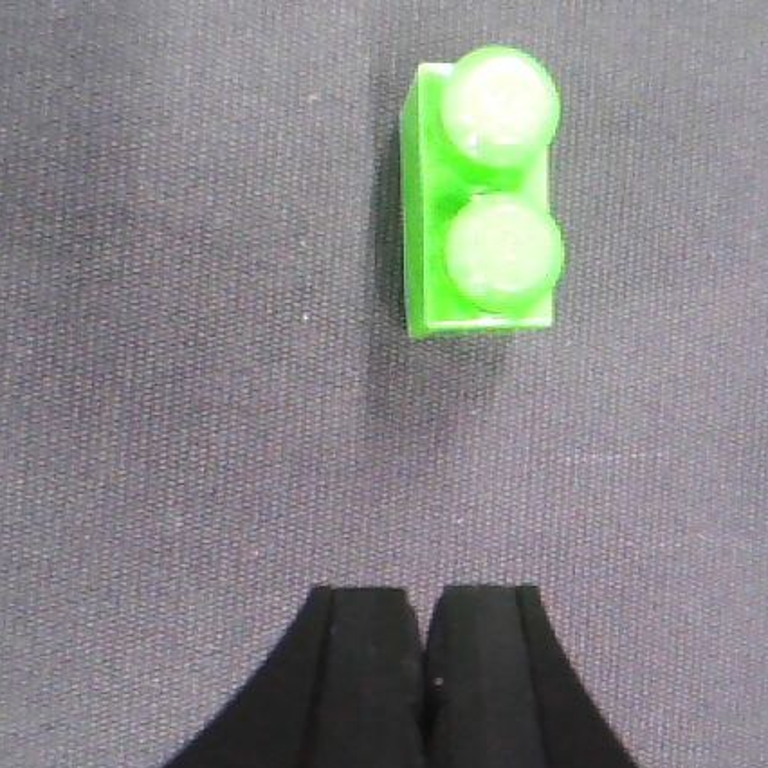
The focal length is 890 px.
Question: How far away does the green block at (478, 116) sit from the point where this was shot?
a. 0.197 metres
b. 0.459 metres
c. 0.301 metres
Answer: a.

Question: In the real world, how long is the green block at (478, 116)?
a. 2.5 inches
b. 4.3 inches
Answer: a.

